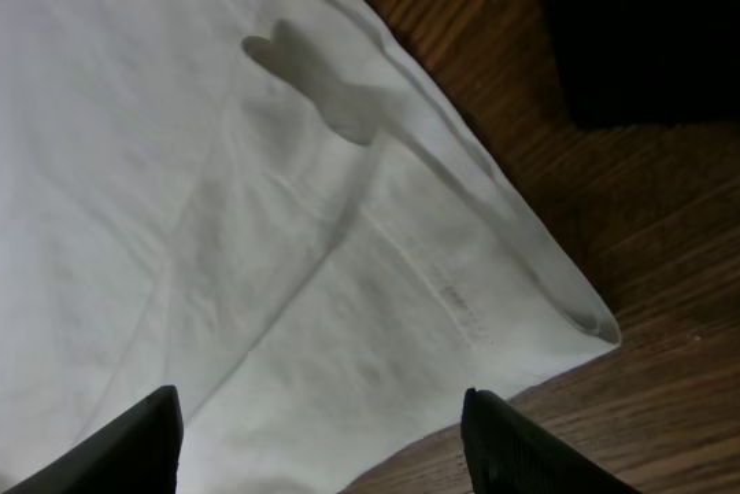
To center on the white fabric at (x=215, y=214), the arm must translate left.
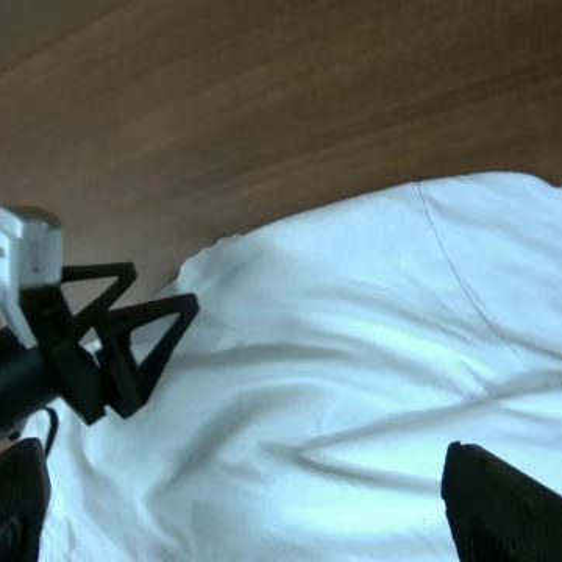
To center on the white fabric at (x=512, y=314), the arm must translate right.
